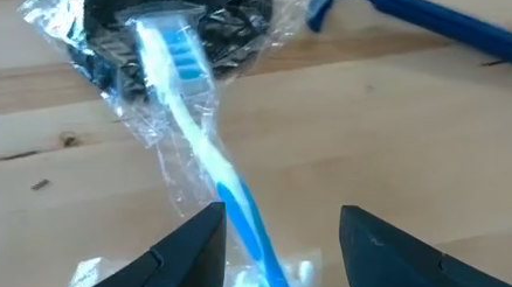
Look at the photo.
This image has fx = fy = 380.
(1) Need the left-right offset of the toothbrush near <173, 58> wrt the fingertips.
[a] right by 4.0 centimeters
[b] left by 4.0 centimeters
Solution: b
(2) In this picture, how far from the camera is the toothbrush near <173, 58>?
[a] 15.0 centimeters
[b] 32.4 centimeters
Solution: a
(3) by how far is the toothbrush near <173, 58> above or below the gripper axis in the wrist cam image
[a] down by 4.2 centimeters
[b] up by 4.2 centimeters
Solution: b
